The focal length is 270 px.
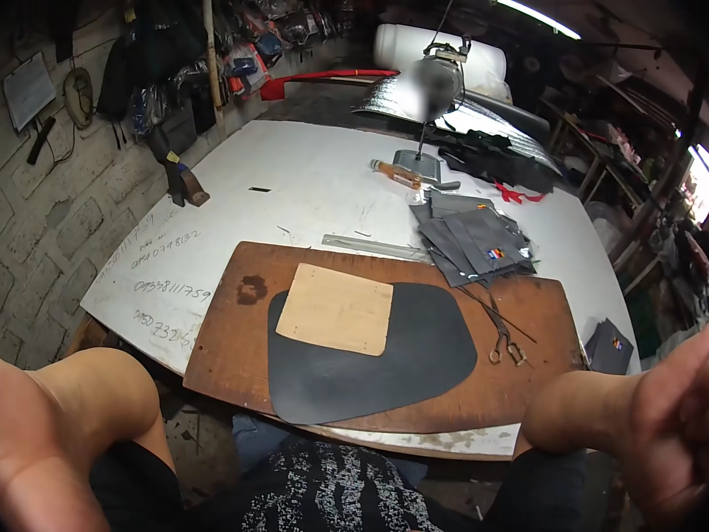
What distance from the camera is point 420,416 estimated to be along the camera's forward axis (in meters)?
0.436

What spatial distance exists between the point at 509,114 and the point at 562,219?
82.3cm

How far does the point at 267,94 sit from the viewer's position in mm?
1650

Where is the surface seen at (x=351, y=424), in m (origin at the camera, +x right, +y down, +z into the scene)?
(-0.004, 0.276, 0.422)

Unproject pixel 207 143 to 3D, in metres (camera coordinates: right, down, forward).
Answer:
(-1.078, -0.915, 1.665)

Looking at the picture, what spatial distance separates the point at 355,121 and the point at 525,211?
2.933 feet

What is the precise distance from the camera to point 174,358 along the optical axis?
0.471 m

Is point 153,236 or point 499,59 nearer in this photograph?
point 153,236

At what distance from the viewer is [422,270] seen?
0.645 meters

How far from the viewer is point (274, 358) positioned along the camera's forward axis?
0.487m

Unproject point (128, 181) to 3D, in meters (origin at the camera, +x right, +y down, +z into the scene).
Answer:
(-1.260, -0.486, 1.083)

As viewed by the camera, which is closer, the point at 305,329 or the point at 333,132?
the point at 305,329

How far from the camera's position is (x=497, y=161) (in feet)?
3.104

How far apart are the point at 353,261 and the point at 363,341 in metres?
0.207

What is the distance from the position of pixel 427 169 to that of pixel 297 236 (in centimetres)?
57.1

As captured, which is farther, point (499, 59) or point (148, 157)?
point (499, 59)

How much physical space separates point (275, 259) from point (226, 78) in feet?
4.437

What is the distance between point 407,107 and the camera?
1.286 m

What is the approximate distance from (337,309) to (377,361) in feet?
0.447

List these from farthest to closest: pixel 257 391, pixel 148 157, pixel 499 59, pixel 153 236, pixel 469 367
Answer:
pixel 499 59
pixel 148 157
pixel 153 236
pixel 469 367
pixel 257 391

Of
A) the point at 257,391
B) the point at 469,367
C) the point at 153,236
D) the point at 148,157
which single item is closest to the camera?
the point at 257,391

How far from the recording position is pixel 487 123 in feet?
4.212

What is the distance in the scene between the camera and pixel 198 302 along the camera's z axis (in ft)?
1.865
